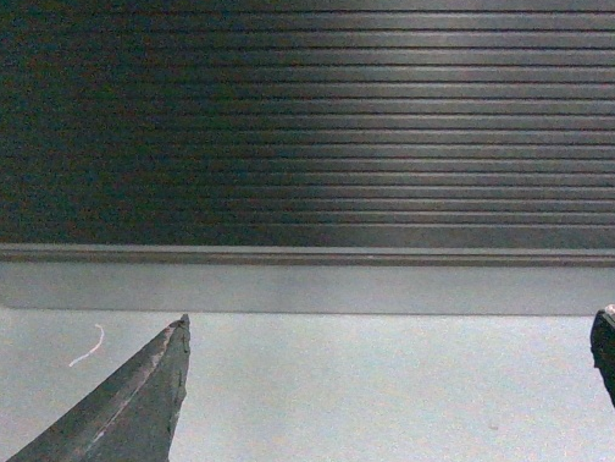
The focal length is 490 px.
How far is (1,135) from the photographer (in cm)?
73.8

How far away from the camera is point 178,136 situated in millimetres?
718

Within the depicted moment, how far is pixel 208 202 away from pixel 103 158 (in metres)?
0.164

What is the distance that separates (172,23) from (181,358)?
633 millimetres

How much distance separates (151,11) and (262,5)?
14.3 cm

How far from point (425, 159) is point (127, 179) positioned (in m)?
0.449

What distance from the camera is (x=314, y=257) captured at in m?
0.808

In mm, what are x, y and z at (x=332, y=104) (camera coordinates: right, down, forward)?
(35, -176, 678)

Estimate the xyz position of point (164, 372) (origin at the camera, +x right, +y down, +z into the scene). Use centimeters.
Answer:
(-2.5, 2.5, 8.9)

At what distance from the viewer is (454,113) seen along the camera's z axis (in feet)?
2.193

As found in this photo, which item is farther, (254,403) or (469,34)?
(254,403)

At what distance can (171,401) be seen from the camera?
9.4 cm

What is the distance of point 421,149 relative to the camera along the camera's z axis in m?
0.700

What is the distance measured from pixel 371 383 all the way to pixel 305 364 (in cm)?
11.6

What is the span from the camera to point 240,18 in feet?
2.065

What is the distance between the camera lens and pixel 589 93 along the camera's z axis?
0.637 m

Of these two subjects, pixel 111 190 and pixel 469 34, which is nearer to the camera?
pixel 469 34

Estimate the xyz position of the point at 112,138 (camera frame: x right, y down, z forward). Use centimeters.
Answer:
(-28.2, -13.5, 72.8)

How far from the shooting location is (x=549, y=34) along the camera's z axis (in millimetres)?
605

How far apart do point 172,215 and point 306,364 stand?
0.331 m
